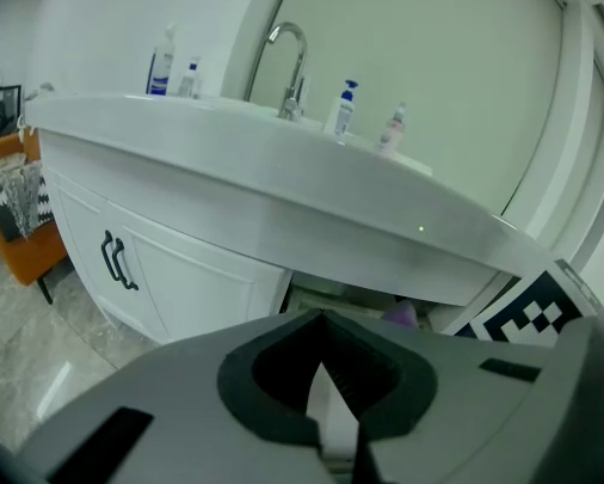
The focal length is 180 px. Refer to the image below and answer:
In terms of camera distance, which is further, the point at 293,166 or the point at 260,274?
the point at 260,274

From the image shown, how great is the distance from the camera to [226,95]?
48.6 cm

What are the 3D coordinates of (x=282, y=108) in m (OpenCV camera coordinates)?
(-0.061, -0.362, 0.412)

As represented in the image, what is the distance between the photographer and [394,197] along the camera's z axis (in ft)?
0.348

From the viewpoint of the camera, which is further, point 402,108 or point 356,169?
point 402,108

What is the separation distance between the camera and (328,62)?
1.592ft

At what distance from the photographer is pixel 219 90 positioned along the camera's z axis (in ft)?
1.470

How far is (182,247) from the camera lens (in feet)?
0.672

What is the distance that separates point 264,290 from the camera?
0.737ft

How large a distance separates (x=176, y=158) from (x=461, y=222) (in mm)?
220

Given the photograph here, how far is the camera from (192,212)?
0.565ft

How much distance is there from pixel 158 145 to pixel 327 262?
18.3 centimetres

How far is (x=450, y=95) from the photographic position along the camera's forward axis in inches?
18.10

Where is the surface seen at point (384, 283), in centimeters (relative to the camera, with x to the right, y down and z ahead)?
(9.6, 5.1, 19.7)

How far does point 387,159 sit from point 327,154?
3.7 centimetres

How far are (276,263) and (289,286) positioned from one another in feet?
0.314

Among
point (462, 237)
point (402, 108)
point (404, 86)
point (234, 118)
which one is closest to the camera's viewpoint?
point (234, 118)
